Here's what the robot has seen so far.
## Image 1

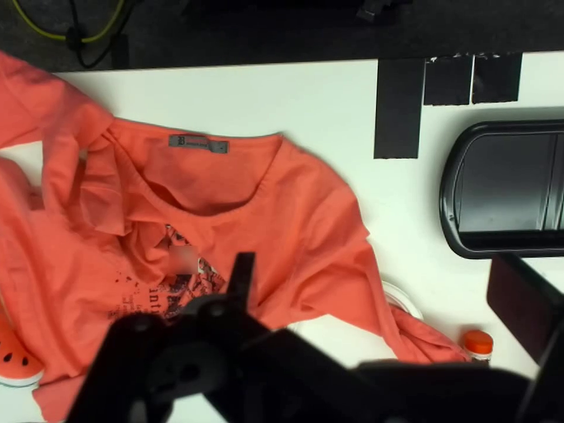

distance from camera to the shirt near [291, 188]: 0.489 m
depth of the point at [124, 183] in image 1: 0.479 m
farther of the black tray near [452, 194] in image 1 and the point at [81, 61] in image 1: The point at [81, 61] in image 1
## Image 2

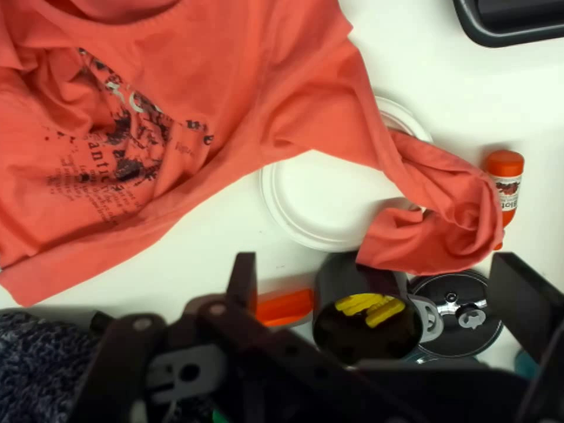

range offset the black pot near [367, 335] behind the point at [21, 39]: 0.130 m
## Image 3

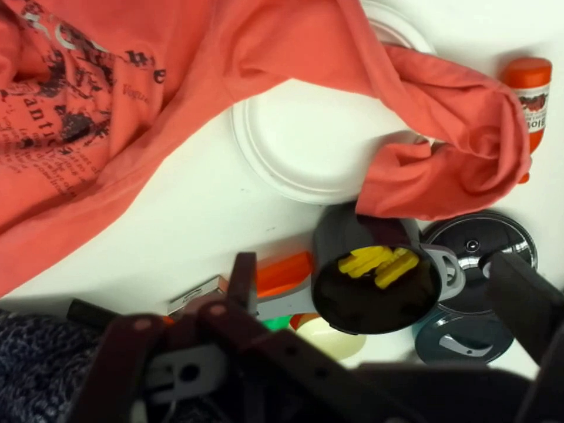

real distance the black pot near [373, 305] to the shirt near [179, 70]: 0.271 m
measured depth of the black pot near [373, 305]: 0.412 m
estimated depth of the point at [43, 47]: 0.331 m
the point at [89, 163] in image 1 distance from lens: 0.466 m
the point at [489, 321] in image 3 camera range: 0.487 m
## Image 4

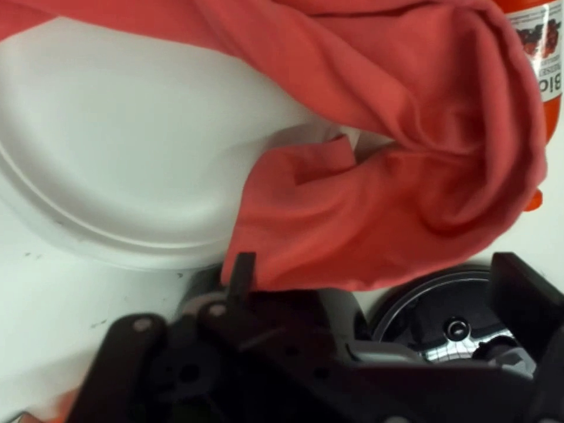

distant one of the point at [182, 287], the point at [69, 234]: The point at [182, 287]
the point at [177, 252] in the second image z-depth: 0.509 m
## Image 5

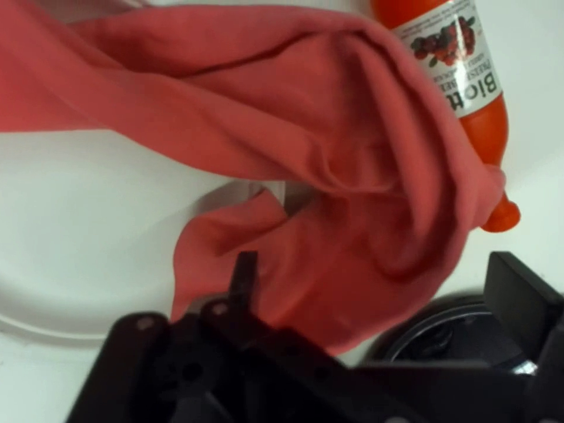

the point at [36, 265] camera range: 0.199 m
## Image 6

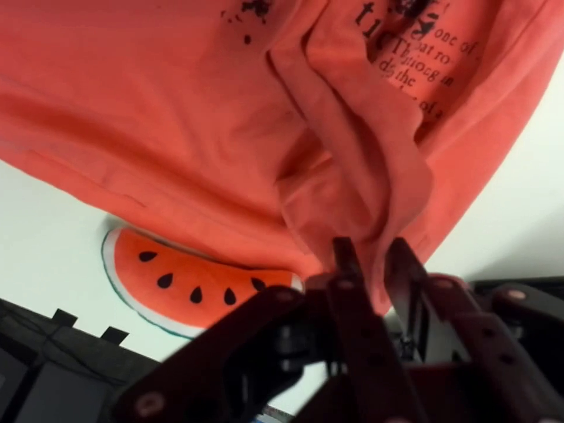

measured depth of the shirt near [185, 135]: 0.246 m
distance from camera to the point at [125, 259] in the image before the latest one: 0.199 m
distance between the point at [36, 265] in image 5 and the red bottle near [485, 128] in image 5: 0.197 m
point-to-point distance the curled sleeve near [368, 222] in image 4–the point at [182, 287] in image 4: 0.113 m
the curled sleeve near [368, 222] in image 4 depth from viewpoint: 0.195 m
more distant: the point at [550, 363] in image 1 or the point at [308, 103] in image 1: The point at [308, 103] in image 1
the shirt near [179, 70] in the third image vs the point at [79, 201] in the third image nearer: The shirt near [179, 70] in the third image
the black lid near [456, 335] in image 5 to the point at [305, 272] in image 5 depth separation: 0.035 m
